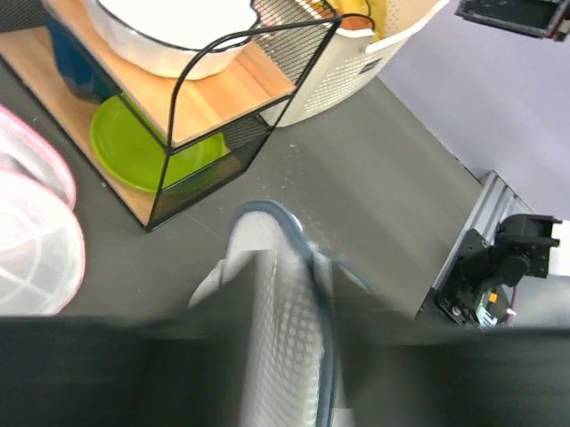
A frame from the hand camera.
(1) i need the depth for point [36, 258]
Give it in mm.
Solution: Estimated at 302 millimeters.
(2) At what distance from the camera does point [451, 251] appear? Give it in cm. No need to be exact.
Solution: 60 centimeters.
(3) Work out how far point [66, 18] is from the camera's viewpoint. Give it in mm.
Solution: Roughly 268 millimeters.
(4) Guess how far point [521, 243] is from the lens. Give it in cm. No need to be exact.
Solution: About 47 centimeters.
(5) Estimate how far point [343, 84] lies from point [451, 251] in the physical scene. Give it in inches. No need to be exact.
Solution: Close to 13 inches.
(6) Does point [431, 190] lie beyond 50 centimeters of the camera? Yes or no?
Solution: yes
